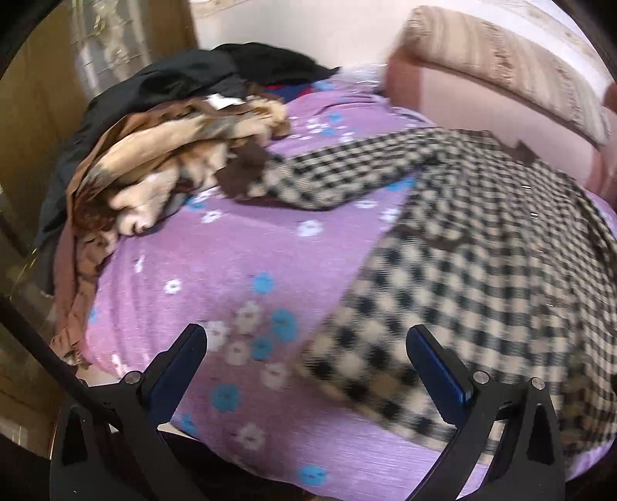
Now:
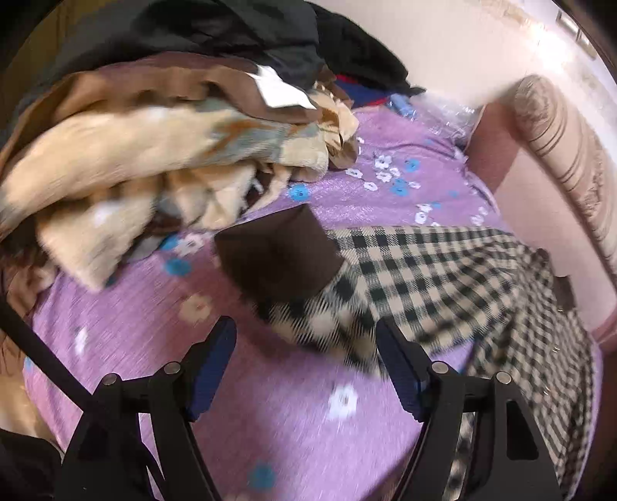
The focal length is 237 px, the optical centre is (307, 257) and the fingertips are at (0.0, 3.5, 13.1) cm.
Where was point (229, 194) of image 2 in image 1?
[216, 158]
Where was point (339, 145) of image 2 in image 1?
[276, 123]
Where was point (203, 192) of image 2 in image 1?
[202, 162]
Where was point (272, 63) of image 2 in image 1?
[214, 93]
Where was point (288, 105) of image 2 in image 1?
[227, 105]
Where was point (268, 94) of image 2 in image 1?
[217, 104]
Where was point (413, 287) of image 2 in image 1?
[344, 169]
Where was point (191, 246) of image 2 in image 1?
[203, 197]
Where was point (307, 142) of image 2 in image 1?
[248, 121]
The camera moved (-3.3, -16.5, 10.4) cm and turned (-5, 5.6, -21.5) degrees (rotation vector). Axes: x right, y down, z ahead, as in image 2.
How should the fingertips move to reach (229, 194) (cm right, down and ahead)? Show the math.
Match in image 1: (216, 158)
Lens distortion: too large to triangulate
Depth ≈ 17.6 cm
Right of the camera ≈ -6.2 cm
Down from the camera ≈ -5.0 cm
Offset = (right, down, depth) − fingertips = (-6.2, -5.0, 17.6) − (0.0, 3.5, 13.1) = (-6.2, -8.5, 4.5) cm
Is that point where the fingertips would close? no
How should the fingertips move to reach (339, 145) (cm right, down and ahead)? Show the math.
Match in image 1: (276, 123)
Lens distortion: too large to triangulate
Depth ≈ 28.0 cm
Right of the camera ≈ 4.1 cm
Down from the camera ≈ -14.5 cm
Offset = (right, down, depth) − fingertips = (4.1, -14.5, 28.0) − (0.0, 3.5, 13.1) = (4.1, -18.0, 14.9) cm
Is that point where the fingertips would close? no
